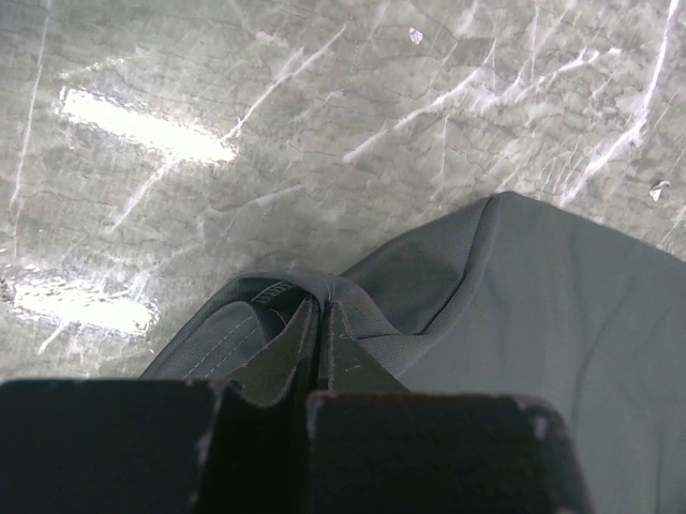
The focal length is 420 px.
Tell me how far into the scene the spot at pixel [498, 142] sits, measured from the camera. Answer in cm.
21 cm
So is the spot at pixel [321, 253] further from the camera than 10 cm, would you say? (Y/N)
Y
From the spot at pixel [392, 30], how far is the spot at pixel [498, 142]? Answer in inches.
3 in
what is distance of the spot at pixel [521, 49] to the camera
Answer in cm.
21 cm
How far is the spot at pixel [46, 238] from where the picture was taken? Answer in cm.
16 cm
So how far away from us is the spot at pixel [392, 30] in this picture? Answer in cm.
19 cm
